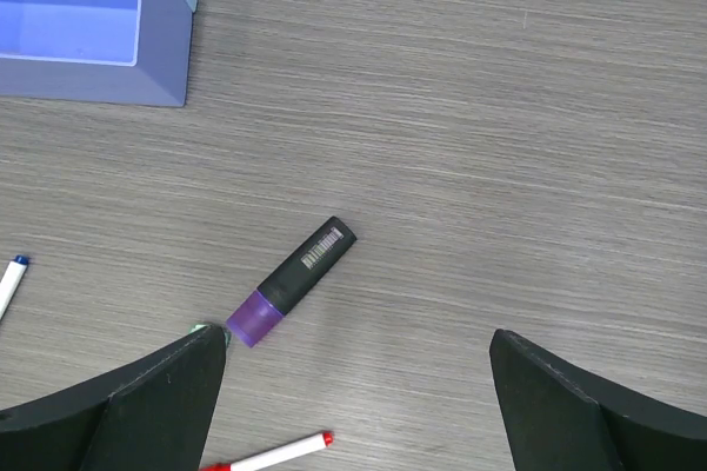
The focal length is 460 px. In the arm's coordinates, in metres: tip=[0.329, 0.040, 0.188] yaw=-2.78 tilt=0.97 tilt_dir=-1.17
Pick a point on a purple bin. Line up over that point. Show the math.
Purple bin: at (120, 52)
Where the gripper would land: (372, 332)
Gap right in the picture ~ -0.189 m
Gap up in the picture ~ 0.205 m
Picture right, in the arm's axes = (cos(yaw), sin(yaw)) = (cos(-2.78), sin(-2.78)) = (-0.935, -0.354)
Picture up, in the arm's axes = (-sin(yaw), cos(yaw)) = (0.354, -0.935)
Move = gap right * picture right + gap up * picture up = -0.189 * (-0.935, -0.354) + 0.205 * (0.354, -0.935) = (0.249, -0.125) m
Goal = tip + move = (0.329, 0.040) + (0.249, -0.125) = (0.578, -0.085) m
Length of the move = sqrt(0.249**2 + (-0.125)**2) = 0.279 m
Lined up before moving (within 0.02 m)? 0.279 >= 0.02, so no
